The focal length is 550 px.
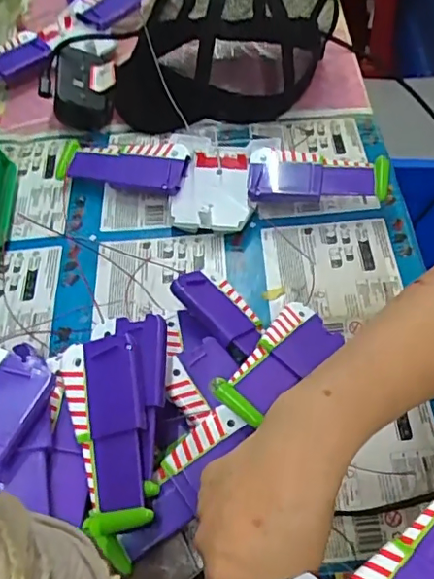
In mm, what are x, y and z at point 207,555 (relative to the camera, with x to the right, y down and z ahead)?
(-5, 137, 269)

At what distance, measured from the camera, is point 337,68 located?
0.636 m

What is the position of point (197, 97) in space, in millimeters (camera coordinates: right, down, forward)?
(-17, -179, 546)

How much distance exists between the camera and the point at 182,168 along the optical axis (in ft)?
1.654

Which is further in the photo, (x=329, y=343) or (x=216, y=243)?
(x=216, y=243)

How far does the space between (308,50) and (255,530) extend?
0.519m

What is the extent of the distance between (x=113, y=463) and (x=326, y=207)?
0.953 feet

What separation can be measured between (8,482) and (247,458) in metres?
0.143

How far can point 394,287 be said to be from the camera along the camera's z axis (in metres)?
0.432

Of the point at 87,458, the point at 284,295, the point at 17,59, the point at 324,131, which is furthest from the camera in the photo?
the point at 17,59

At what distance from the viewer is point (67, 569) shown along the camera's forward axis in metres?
0.113

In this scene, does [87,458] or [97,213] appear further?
[97,213]

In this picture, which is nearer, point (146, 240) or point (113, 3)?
point (146, 240)

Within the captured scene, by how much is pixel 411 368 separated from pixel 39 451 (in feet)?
0.723

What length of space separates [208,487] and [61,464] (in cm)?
9.9

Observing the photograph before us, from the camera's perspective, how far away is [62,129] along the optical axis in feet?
1.914

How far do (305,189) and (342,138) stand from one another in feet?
0.349

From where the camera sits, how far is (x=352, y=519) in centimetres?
33.7

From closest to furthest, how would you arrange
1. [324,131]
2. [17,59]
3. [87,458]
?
[87,458], [324,131], [17,59]

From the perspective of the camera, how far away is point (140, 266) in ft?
1.501

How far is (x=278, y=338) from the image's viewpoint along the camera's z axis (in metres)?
0.383

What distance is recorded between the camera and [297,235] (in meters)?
0.476

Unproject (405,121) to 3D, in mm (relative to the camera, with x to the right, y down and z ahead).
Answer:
(241, -211, 708)
